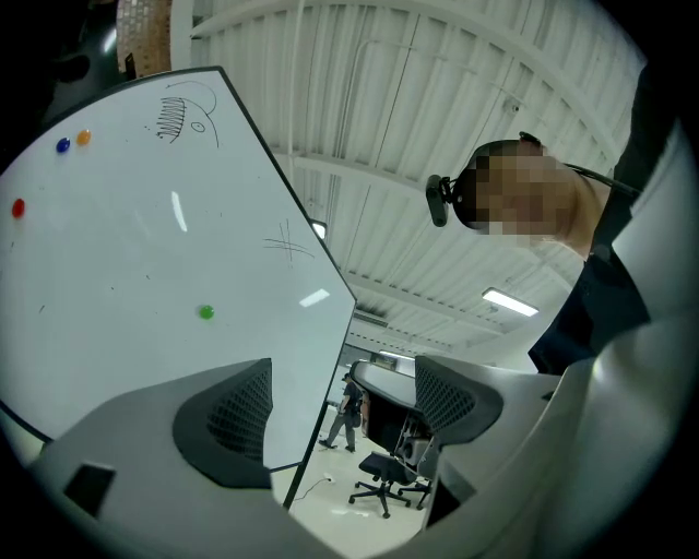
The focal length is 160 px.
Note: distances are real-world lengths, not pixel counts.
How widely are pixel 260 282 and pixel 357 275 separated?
2.49m

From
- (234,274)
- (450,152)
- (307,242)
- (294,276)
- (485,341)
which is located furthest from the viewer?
(485,341)

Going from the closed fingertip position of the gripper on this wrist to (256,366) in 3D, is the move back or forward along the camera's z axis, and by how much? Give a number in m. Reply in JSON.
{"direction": "back", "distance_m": 0.041}

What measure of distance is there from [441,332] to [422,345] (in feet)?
2.62

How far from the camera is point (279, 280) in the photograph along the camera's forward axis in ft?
1.57

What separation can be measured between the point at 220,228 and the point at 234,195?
96mm

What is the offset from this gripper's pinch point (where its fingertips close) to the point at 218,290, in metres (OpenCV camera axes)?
(-0.301, -0.026, 0.205)

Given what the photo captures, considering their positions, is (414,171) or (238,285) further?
(414,171)

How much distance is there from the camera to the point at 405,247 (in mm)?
2076

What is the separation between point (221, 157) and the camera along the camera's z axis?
0.29 meters

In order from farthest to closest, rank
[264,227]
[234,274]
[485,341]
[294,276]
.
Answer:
1. [485,341]
2. [294,276]
3. [264,227]
4. [234,274]

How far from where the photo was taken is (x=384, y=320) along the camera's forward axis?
3770 millimetres

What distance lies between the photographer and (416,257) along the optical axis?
7.037 feet

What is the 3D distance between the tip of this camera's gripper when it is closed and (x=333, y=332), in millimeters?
682

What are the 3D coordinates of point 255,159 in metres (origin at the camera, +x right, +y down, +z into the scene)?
(-0.271, -0.343, 0.375)

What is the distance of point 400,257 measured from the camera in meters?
2.24

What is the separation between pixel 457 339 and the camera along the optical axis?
11.949 ft

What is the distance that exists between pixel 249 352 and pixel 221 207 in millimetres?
367

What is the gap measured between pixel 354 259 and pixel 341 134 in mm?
1684

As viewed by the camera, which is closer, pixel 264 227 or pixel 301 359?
pixel 264 227

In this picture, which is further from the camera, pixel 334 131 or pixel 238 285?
pixel 334 131

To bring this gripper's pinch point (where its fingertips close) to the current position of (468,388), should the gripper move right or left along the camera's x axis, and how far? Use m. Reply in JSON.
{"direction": "right", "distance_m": 0.035}

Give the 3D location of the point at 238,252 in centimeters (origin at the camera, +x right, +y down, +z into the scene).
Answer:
(-27.3, -6.4, 36.0)

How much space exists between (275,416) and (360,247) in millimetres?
2133

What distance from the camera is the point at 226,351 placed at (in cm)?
31.8

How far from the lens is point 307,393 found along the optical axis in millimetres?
569

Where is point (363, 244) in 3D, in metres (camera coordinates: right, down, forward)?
(0.195, -0.483, 2.248)
